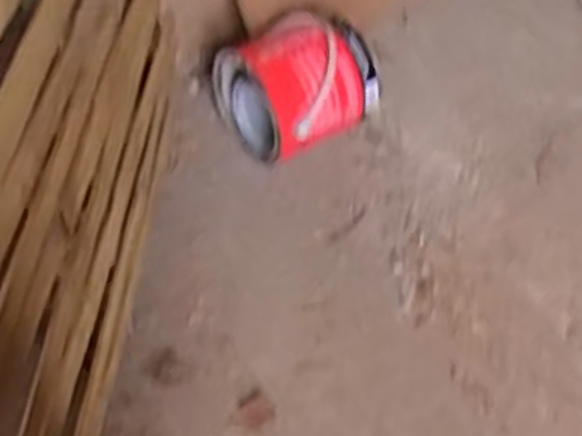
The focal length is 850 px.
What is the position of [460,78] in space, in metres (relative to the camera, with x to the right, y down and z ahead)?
(0.235, -0.192, 1.168)

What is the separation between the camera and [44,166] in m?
0.573

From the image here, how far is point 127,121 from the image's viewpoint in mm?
823

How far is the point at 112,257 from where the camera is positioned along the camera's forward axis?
2.557ft

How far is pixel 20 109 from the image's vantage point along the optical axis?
52.9 centimetres

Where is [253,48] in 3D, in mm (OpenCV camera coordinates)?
(-46, -210, 1053)

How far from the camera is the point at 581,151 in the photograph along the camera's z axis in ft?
3.548

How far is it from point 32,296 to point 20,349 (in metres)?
0.035

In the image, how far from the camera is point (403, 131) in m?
1.117

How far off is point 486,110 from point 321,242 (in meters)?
0.305

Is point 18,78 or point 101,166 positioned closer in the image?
point 18,78

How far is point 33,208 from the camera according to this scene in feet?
1.818

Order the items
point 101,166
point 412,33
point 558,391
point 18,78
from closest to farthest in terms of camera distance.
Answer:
1. point 18,78
2. point 101,166
3. point 558,391
4. point 412,33

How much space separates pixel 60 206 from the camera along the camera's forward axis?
626 mm

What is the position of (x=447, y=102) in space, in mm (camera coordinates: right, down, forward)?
(210, -154, 1135)

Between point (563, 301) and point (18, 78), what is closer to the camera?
point (18, 78)

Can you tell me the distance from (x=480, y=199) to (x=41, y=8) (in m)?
0.636

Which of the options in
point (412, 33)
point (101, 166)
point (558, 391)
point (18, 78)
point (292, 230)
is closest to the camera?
point (18, 78)

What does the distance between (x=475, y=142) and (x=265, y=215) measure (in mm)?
290

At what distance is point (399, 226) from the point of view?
3.423 ft

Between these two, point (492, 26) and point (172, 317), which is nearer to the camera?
point (172, 317)

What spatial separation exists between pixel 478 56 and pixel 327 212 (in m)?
0.353

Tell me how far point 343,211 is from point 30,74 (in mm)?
560
